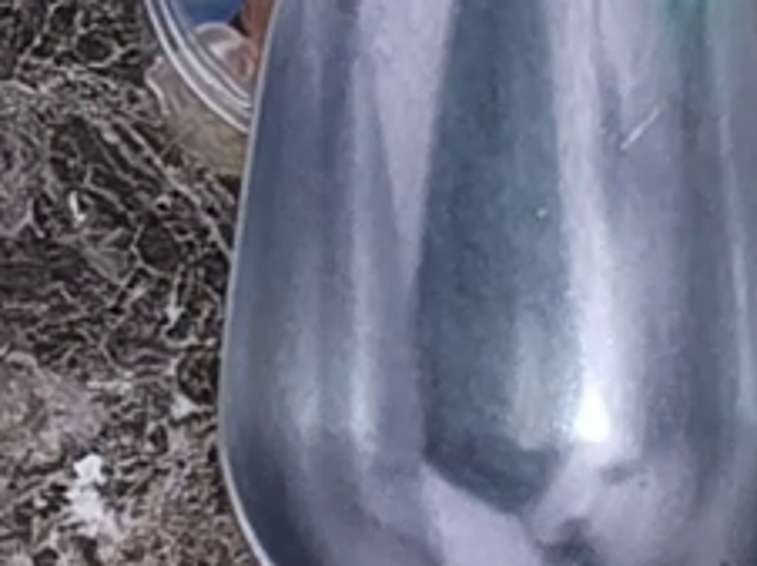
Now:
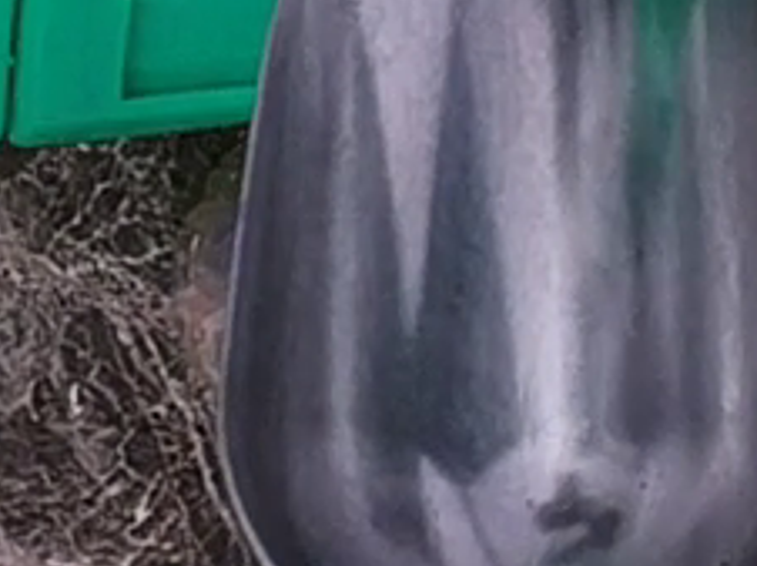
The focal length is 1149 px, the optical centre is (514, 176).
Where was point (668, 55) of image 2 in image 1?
moved
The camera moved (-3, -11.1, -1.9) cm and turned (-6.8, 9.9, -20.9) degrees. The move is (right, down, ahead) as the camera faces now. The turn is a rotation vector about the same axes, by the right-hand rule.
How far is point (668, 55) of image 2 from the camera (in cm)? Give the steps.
Same point in image 1: it moved, so can't triangulate
Depth ≈ 11.7 cm
